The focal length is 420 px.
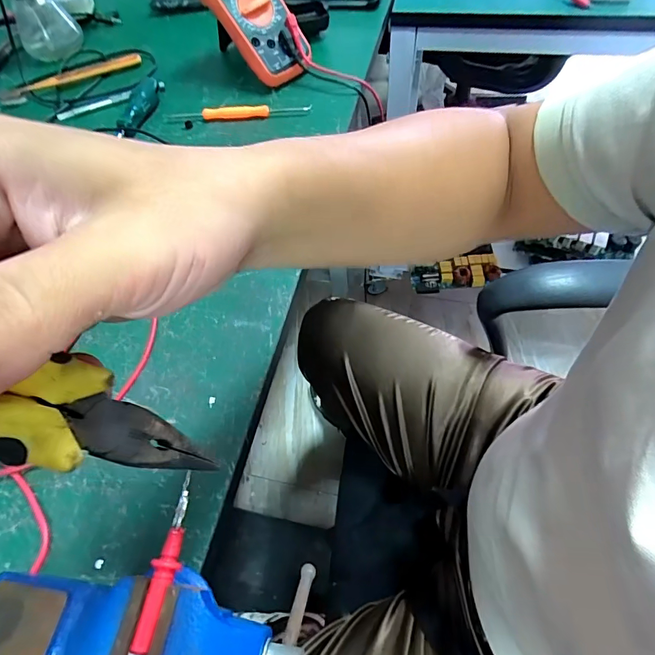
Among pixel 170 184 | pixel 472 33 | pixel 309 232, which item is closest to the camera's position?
pixel 170 184

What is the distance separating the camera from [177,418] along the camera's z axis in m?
0.31

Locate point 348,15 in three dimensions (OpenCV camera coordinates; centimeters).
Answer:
(3.1, -44.5, 60.1)

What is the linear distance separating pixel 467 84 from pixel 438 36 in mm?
676

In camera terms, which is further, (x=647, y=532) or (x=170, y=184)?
(x=647, y=532)

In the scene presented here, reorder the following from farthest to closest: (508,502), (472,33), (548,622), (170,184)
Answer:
(472,33), (508,502), (548,622), (170,184)

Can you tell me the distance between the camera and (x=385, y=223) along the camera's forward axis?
24.0cm

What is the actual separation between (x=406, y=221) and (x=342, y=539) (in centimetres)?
48.2

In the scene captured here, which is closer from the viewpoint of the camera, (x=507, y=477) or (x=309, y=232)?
(x=309, y=232)

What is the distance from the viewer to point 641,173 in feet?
0.74

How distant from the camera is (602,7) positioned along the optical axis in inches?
22.82

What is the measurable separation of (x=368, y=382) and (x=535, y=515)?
0.924ft

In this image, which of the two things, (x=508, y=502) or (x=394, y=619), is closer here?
(x=508, y=502)

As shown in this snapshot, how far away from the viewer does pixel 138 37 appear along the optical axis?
1.991 feet

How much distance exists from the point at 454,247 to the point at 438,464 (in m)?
0.31

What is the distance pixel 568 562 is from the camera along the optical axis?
259 millimetres

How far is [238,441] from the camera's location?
30.1cm

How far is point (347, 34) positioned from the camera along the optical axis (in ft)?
1.95

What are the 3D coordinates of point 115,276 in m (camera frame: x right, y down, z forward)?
(-0.052, -0.012, 0.104)

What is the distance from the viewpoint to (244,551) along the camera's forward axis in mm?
961

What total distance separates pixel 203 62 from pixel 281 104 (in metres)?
0.16

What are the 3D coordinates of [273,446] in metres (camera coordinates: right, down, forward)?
(-0.138, 0.302, 1.074)

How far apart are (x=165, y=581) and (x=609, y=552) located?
0.23m
